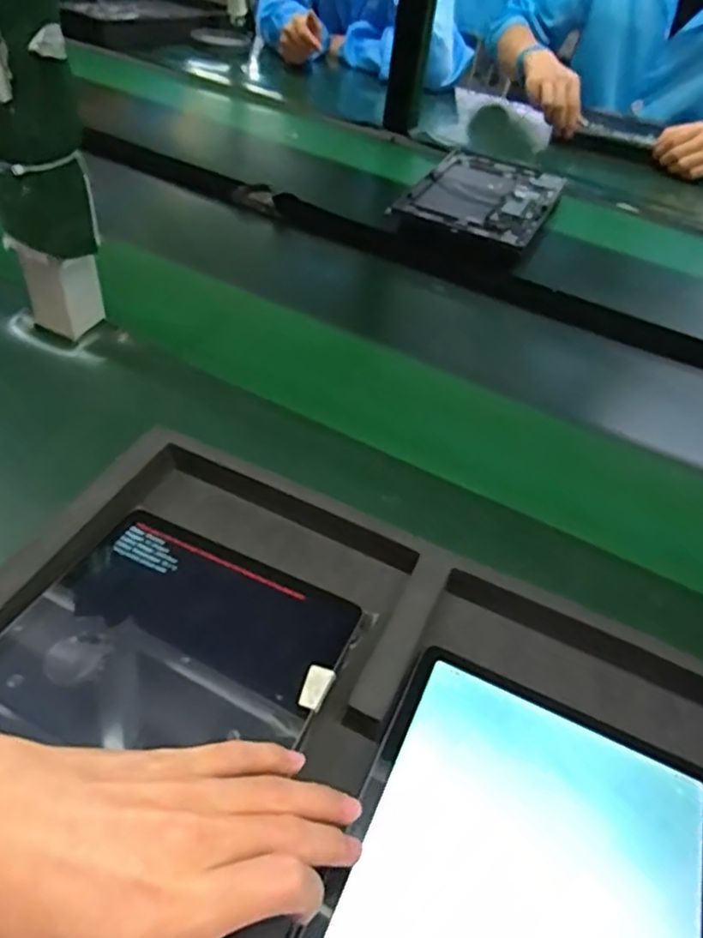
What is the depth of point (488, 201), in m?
0.829
